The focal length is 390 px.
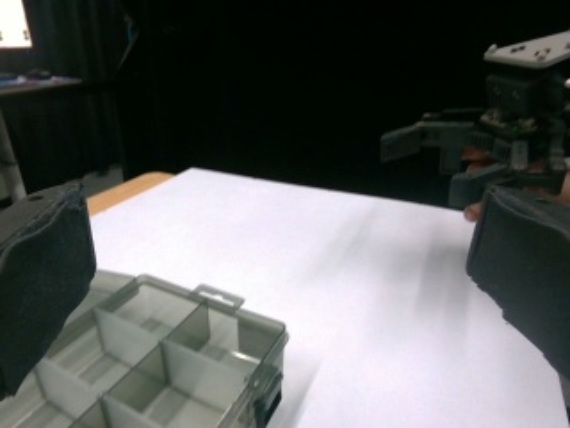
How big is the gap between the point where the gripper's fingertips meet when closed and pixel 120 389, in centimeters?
17.3

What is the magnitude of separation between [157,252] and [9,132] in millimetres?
2060

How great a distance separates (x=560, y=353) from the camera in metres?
0.077

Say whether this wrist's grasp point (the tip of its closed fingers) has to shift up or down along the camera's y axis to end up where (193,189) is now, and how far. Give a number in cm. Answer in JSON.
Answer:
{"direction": "up", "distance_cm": 3.3}

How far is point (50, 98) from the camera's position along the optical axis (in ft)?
3.808

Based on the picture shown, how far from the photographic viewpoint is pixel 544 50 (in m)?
0.302

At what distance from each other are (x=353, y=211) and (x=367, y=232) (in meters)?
0.063

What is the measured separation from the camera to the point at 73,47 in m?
2.102

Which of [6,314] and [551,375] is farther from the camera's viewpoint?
[551,375]

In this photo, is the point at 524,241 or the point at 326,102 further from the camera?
the point at 326,102

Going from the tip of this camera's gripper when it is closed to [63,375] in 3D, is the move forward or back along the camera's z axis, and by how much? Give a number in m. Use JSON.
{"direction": "forward", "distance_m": 0.104}

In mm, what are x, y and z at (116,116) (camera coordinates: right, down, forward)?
(-635, -367, 1408)

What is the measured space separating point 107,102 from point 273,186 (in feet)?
7.264

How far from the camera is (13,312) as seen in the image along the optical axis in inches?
2.50

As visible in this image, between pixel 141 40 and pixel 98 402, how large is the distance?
1324 millimetres

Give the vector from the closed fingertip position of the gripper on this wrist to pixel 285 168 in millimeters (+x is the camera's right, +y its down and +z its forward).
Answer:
(5, -124, 992)

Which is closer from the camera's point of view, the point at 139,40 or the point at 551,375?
the point at 551,375

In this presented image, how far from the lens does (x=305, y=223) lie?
489 millimetres

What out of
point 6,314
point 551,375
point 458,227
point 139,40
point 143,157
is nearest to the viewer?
point 6,314

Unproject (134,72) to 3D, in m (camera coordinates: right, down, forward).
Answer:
(-0.530, -0.499, 1.318)

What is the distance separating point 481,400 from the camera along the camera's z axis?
0.257 metres

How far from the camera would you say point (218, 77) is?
3.830 ft

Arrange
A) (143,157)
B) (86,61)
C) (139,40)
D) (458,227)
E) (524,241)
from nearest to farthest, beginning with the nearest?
(524,241), (458,227), (139,40), (143,157), (86,61)

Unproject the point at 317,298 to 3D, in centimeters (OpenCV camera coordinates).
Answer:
(2.9, 7.6, 34.9)

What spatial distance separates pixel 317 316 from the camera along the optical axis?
0.327 meters

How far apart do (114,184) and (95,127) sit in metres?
0.388

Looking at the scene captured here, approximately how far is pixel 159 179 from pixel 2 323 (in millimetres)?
648
